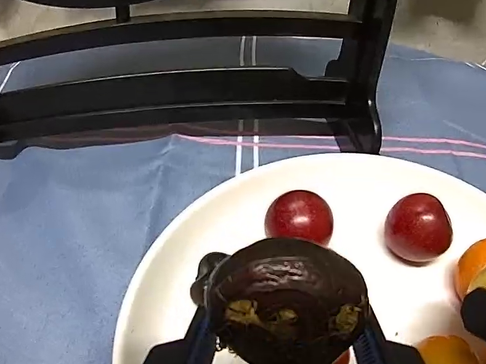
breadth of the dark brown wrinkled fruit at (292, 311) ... 4.4 centimetres.
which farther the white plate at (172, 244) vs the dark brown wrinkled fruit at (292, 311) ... The white plate.
